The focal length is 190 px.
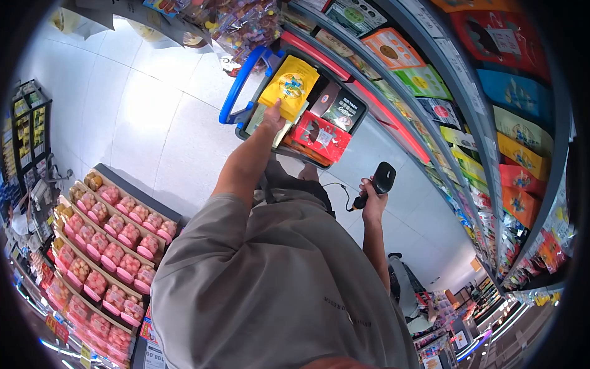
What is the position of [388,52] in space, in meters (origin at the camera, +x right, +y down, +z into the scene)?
(0.251, -0.348, 0.369)

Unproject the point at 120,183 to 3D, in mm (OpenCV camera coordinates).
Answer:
(-1629, -10, 1223)

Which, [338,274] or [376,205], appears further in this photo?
[376,205]

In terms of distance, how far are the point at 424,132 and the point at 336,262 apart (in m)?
0.906

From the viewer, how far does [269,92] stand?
0.597 m

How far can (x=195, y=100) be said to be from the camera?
1102 millimetres

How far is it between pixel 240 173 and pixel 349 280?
28.6 centimetres

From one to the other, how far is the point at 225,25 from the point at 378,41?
14.62 inches

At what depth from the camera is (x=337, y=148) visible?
793mm

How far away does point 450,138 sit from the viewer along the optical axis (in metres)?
0.559

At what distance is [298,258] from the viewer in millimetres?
263

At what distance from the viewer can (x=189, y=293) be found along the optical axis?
140mm

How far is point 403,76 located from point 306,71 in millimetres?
336

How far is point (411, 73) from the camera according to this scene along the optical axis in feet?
1.325

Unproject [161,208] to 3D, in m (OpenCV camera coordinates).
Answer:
(-1.219, 0.217, 1.428)

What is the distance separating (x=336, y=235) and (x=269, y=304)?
203 millimetres

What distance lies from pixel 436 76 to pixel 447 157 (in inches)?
19.65

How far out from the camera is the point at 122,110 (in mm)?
952

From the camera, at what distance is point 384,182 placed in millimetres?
491
